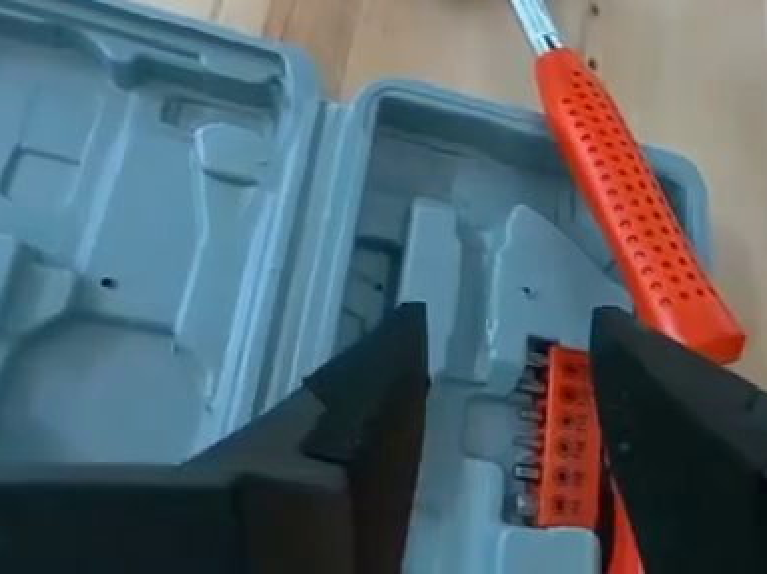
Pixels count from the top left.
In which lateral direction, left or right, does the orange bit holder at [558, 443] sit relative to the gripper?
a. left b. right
b
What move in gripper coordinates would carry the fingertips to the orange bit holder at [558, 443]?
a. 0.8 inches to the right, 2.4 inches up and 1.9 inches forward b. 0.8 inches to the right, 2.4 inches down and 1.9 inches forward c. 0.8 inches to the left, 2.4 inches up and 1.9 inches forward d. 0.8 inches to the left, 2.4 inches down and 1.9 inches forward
b
